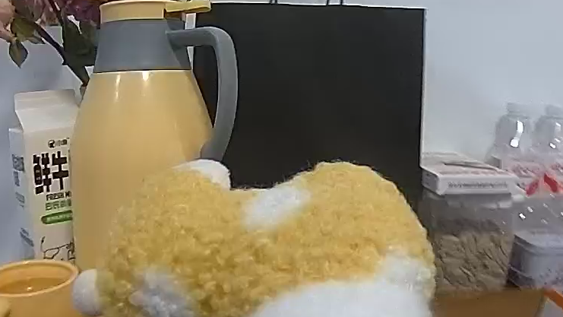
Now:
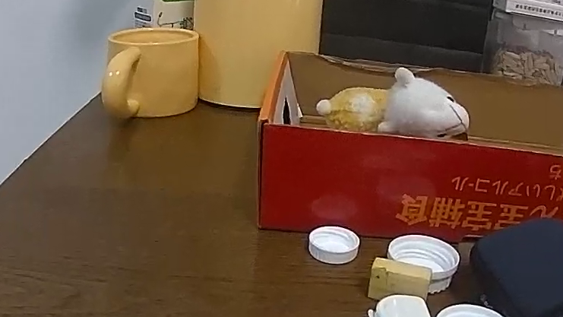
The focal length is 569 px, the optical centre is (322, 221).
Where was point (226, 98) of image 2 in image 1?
out of view
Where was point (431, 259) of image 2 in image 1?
out of view
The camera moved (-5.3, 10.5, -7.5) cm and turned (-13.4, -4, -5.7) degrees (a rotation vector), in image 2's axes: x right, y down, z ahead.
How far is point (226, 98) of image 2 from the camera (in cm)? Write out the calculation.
Match in image 1: out of view, so can't triangulate
Estimated depth ~ 57.5 cm
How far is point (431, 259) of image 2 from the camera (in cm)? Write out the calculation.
Match in image 1: out of view, so can't triangulate
Estimated depth ~ 31.4 cm
